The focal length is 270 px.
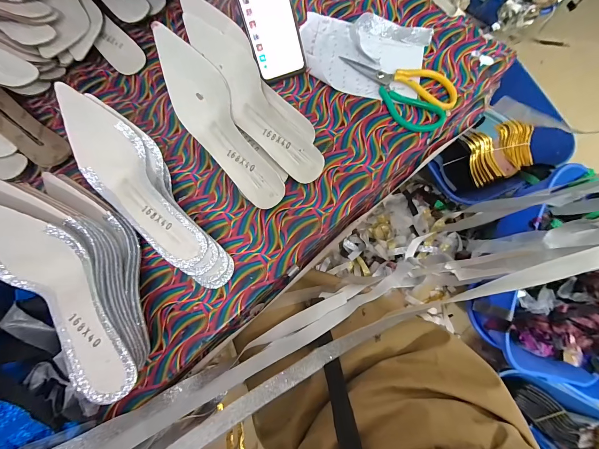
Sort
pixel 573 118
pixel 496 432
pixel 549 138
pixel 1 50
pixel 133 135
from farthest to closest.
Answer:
1. pixel 573 118
2. pixel 549 138
3. pixel 1 50
4. pixel 133 135
5. pixel 496 432

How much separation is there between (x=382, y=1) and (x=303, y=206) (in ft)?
1.307

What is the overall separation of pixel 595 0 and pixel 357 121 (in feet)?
5.399

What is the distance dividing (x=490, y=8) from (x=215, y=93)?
1.476 m

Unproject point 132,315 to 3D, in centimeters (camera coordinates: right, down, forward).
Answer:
(-20.4, 11.2, 33.6)

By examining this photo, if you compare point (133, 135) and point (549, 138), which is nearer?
point (133, 135)

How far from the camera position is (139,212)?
13.59 inches

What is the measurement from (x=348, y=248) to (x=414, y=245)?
31.9cm

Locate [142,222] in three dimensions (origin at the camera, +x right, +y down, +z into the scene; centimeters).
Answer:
(-19.6, -0.2, 34.2)

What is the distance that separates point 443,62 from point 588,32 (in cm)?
149.1

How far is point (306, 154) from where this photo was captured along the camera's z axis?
388mm

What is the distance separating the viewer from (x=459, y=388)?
357 millimetres

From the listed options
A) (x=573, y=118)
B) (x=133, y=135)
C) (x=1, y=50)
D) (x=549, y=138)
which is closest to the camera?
(x=133, y=135)

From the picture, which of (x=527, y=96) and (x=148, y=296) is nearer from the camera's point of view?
(x=148, y=296)

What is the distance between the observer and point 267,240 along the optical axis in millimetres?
389

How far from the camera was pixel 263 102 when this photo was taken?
1.280ft

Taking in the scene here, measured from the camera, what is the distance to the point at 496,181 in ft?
3.393

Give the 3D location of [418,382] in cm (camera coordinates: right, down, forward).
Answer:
(15.9, 21.2, 36.7)

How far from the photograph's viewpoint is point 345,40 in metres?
0.461

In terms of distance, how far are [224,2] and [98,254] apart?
0.467m

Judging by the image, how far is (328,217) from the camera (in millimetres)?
394

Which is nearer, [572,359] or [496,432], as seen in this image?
[496,432]

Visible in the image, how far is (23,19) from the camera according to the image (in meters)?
0.410
